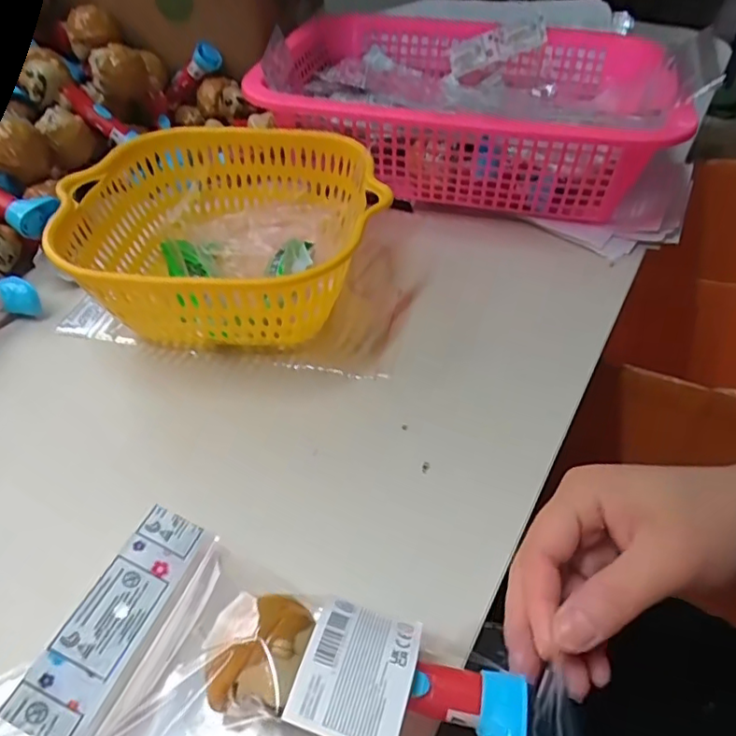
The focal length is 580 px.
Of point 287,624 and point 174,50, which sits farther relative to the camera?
point 174,50

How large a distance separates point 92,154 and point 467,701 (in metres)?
0.517

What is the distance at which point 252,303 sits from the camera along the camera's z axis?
0.333m

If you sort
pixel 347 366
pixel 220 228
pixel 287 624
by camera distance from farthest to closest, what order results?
pixel 220 228, pixel 347 366, pixel 287 624

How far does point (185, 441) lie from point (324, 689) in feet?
0.564

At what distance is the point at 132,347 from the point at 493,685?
0.303 meters

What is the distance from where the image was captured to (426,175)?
47.3 cm

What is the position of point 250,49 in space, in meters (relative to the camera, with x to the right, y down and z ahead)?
(-0.109, -0.298, 0.540)

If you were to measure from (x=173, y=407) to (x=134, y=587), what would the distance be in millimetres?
127

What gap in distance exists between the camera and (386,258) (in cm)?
46.5

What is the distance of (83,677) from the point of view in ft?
0.715

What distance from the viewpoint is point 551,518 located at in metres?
0.264

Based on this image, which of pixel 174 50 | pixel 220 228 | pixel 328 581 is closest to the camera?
pixel 328 581

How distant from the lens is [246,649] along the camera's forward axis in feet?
0.711

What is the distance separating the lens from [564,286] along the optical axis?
18.80 inches

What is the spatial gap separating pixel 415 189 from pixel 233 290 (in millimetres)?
230

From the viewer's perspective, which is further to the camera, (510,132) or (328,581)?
(510,132)

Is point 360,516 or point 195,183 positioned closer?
point 360,516

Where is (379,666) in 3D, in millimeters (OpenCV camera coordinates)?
(4, 111, 216)

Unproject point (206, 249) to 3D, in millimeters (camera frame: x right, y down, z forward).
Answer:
(-124, -91, 446)

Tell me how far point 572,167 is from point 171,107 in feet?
1.283

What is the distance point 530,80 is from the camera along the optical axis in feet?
2.003

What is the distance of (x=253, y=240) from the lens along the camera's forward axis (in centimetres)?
45.0
